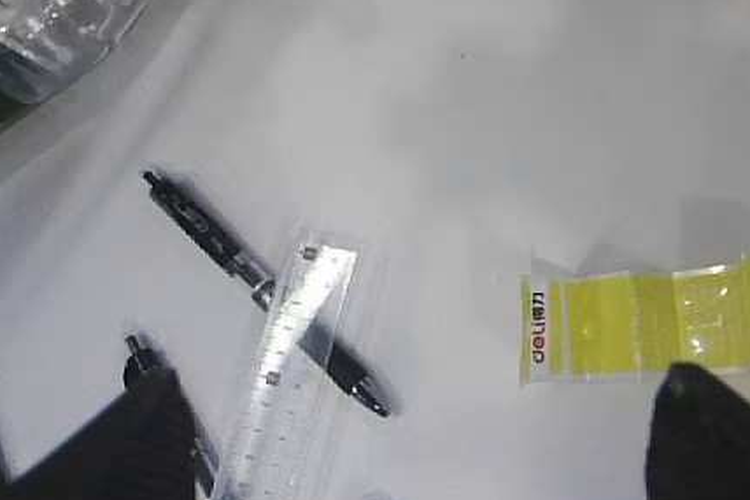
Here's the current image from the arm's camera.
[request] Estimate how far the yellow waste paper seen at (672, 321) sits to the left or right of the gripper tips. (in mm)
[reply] 96 millimetres to the right, more or less.
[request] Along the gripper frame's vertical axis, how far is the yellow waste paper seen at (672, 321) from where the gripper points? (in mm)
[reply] The gripper should go 93 millimetres down.
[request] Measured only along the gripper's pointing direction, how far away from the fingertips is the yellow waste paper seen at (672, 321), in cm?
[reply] 16.5 centimetres forward.
